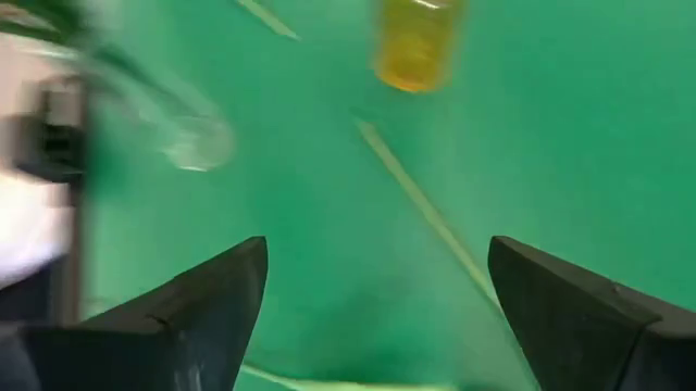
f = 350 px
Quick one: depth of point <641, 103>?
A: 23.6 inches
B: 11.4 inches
B

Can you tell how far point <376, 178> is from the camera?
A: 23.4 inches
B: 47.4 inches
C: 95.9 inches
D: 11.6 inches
D

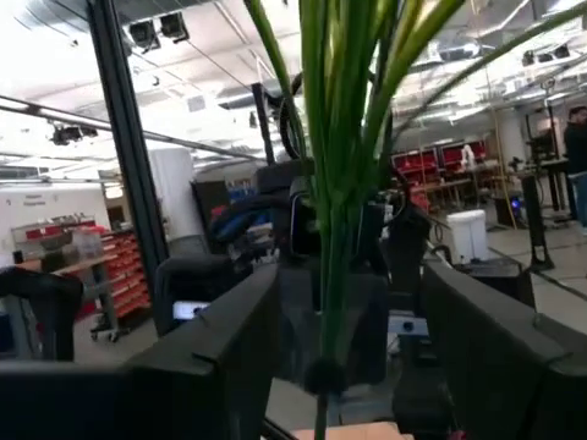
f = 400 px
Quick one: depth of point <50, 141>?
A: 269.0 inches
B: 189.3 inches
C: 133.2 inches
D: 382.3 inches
B

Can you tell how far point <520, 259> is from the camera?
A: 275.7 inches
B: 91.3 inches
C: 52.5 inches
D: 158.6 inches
D

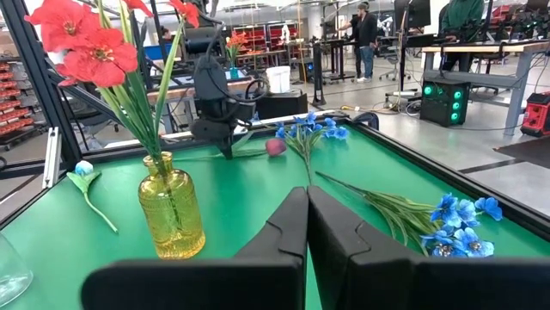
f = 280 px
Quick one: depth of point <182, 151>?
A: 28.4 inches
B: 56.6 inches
A

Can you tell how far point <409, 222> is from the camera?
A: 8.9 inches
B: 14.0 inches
B

